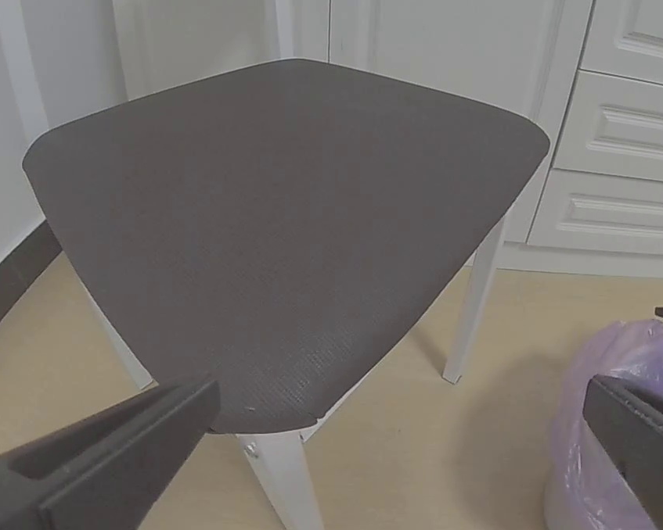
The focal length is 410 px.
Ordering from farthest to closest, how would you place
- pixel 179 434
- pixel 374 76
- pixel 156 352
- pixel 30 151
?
pixel 374 76 > pixel 30 151 > pixel 156 352 > pixel 179 434

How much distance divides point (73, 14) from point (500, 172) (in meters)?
0.950

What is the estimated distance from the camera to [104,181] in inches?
10.50

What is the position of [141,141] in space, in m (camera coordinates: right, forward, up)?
(-0.159, 0.312, 0.095)

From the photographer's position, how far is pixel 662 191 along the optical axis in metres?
0.615

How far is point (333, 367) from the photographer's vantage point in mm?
170

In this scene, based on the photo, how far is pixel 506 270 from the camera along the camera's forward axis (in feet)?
2.715

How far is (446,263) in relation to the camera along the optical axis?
21.6 centimetres

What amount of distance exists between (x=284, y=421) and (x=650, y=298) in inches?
35.76

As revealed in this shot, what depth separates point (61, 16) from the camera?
2.254 feet

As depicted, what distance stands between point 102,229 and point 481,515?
1.775 ft

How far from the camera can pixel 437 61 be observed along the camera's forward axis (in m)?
0.555

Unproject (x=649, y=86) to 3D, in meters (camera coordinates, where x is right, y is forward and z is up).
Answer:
(0.516, 0.490, 0.275)

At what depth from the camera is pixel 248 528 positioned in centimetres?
48.8

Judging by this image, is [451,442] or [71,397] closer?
[451,442]

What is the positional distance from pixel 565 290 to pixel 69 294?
3.339ft

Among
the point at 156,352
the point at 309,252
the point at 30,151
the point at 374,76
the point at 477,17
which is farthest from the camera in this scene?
the point at 477,17

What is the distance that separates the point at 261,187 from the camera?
25.8 cm

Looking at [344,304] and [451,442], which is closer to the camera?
[344,304]

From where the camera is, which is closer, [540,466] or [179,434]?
[179,434]

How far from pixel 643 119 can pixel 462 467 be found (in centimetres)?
63.0

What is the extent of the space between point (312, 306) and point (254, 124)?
0.686 ft

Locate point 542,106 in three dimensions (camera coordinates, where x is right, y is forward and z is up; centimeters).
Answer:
(34.1, 56.5, 25.0)
